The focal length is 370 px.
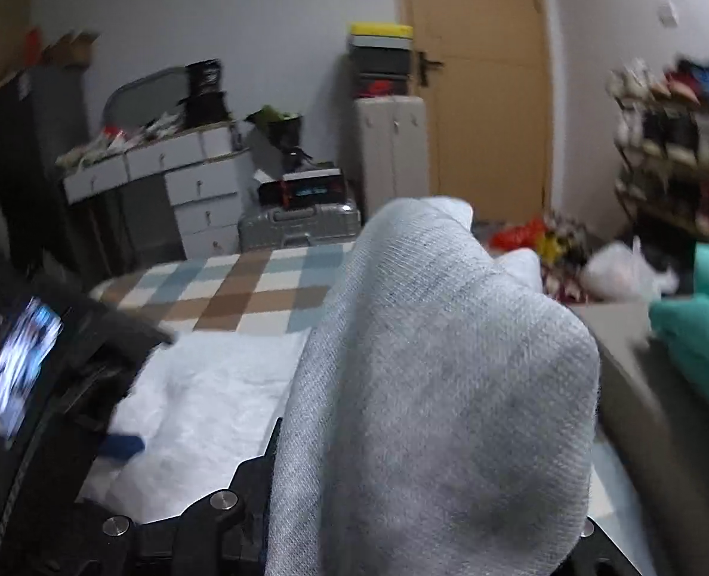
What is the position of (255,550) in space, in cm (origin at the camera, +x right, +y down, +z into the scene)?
(-2.0, 5.1, 5.7)

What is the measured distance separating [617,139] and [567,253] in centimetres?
51.8

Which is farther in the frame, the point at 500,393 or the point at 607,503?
the point at 607,503

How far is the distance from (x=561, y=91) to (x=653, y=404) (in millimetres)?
1994

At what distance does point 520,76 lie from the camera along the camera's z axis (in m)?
1.571

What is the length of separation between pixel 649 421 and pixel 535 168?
1.953 metres

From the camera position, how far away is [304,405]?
0.082 meters

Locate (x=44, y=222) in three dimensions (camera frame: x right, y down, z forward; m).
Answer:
(-1.484, -0.378, 1.291)

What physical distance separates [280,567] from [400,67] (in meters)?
1.605

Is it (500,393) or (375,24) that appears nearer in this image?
(500,393)

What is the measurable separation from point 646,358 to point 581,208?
173.9 cm

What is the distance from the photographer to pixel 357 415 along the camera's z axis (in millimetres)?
67

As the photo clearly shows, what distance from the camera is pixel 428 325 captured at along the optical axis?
0.211 ft

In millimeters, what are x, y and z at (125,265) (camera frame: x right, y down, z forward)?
(-1150, -147, 1597)

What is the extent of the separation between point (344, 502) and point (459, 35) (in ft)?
6.701

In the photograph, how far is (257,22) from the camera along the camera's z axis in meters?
1.445

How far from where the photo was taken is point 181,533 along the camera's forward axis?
0.055 meters

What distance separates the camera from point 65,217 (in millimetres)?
1303

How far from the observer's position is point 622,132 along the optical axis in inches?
35.89

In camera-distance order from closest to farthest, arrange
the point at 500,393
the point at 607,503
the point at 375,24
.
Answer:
the point at 500,393
the point at 607,503
the point at 375,24

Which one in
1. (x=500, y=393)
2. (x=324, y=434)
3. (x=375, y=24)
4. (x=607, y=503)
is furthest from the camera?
(x=375, y=24)

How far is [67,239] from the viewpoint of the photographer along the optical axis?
1332mm

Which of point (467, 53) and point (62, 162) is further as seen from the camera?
point (467, 53)
